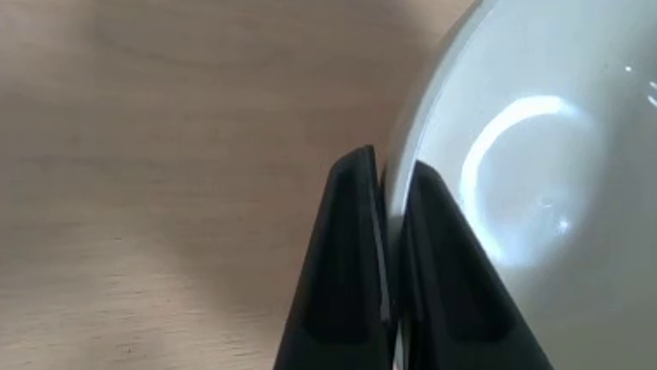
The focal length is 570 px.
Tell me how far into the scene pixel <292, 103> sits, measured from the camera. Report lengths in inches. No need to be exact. Close to 6 in.
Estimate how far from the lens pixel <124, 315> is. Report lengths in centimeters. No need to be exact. I'd estimate 12 cm.
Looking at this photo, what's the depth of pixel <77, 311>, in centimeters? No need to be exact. Somewhere near 12 cm.
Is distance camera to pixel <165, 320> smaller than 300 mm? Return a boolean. true
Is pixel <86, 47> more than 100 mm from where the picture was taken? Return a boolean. true
